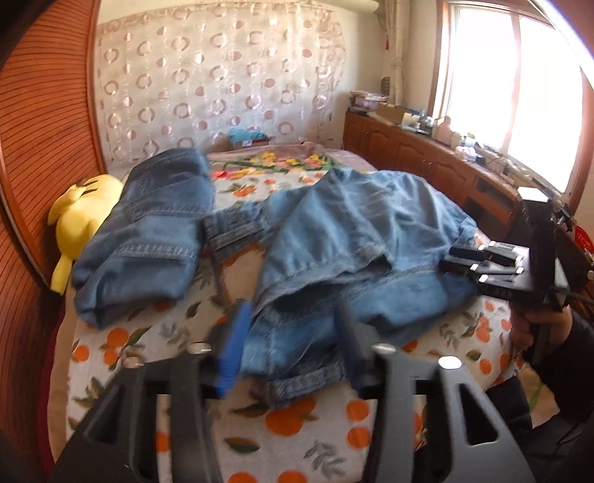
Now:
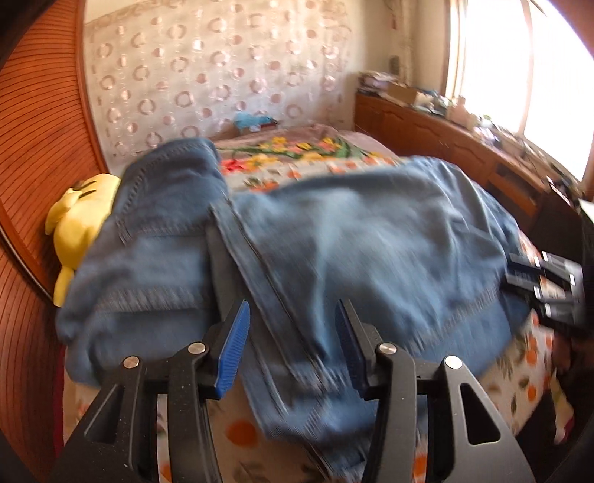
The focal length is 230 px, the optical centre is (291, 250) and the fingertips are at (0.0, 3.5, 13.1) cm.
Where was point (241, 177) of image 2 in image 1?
[228, 182]
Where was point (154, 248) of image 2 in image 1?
[157, 221]
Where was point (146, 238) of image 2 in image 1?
[151, 215]
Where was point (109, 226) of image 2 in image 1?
[119, 209]
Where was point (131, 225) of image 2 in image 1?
[139, 207]
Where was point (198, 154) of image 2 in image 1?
[193, 160]
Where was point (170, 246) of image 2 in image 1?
[169, 220]
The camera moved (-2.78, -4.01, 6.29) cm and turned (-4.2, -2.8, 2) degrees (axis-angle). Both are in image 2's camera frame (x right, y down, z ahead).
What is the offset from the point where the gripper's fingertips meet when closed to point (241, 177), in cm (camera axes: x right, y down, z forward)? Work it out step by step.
Match in image 1: (228, 182)
Lens distortion: too large to triangulate
Depth ≈ 33.1 cm
Right of the camera ≈ -7.5 cm
Down from the camera ≈ -11.0 cm
From the fingertips = (right, down, depth) - fingertips = (-7.5, -11.0, 33.1) - (0.0, 3.5, 13.1) = (-7.5, -14.5, 20.0) cm
Is that point where the fingertips would close? no
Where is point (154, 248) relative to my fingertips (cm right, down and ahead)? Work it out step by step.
Match in image 1: (157, 221)
Lens distortion: too large to triangulate
Depth ≈ 15.5 cm
Right of the camera ≈ -10.5 cm
Down from the camera ≈ -0.2 cm
From the fingertips = (right, down, depth) - fingertips = (-10.5, -0.2, 15.5) - (0.0, 3.5, 13.1) = (-10.5, -3.7, 2.4) cm
Is that point where the fingertips would close? no
